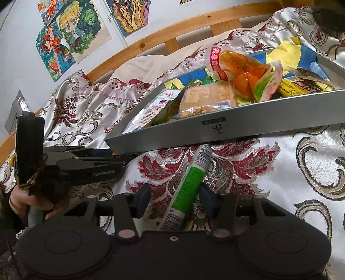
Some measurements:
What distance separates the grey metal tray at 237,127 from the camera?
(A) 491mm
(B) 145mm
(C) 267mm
B
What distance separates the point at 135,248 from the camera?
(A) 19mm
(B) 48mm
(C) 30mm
B
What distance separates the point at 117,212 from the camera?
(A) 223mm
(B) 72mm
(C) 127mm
B
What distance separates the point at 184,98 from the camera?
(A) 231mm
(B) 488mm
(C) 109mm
A
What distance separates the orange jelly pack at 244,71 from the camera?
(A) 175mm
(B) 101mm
A
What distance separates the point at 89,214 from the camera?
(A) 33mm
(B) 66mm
B
